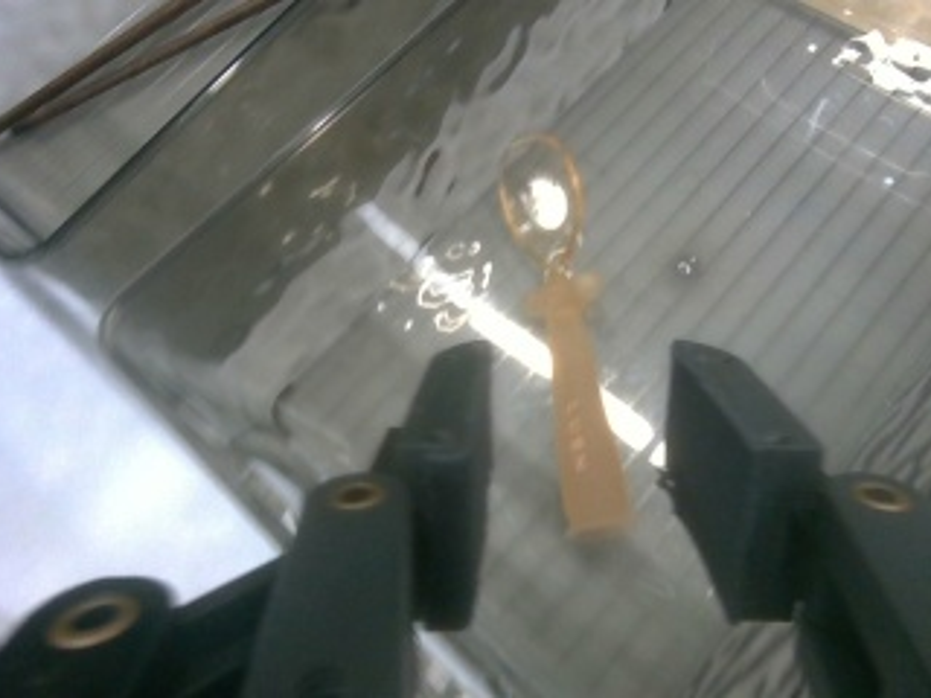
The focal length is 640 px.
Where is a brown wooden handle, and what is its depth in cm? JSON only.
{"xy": [589, 460], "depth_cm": 19.0}
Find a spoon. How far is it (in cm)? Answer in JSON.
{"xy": [539, 178], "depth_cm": 22.5}
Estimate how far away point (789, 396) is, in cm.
19.3
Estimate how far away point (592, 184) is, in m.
0.23
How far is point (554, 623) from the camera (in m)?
0.18
